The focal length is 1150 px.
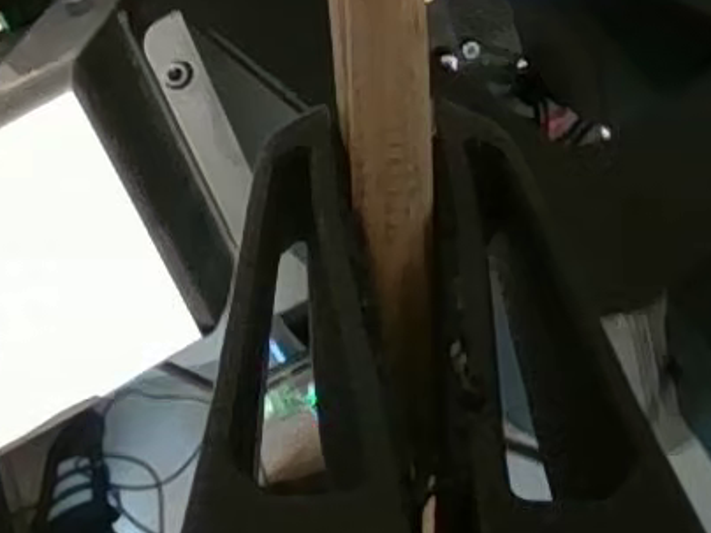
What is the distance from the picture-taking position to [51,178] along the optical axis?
41.7 centimetres

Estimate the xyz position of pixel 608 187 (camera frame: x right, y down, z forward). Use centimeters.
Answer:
(6.1, -1.9, 28.4)

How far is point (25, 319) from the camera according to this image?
0.448m

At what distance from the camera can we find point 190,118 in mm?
429

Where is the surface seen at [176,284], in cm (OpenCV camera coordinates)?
(-7.2, 0.7, 46.1)

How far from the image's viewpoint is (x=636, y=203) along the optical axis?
0.914ft

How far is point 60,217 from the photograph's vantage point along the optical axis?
0.428m

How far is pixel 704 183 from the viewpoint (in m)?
0.277

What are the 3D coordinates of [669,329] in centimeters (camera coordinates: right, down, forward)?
(7.0, 1.4, 26.4)

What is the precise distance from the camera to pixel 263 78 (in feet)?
1.268

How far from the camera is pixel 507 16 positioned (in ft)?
1.515

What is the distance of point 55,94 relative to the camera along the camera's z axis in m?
0.402
